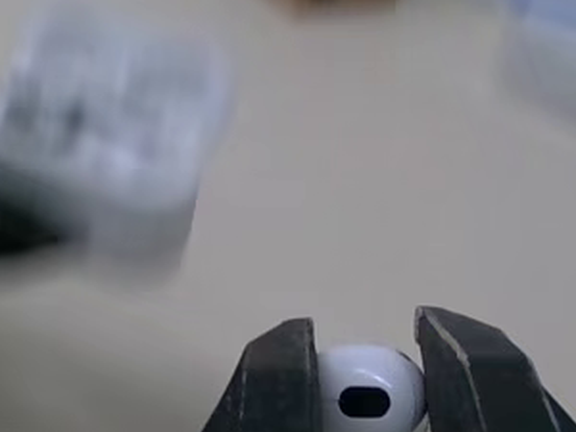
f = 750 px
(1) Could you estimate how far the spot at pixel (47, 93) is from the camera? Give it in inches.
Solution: 7.2in
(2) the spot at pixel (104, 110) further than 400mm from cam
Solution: no
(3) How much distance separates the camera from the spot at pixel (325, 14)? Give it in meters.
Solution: 0.633m
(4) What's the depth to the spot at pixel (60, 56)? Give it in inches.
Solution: 7.3in
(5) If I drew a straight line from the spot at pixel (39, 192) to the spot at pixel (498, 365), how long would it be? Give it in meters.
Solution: 0.130m
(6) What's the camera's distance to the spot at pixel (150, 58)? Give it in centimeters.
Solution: 18.3cm
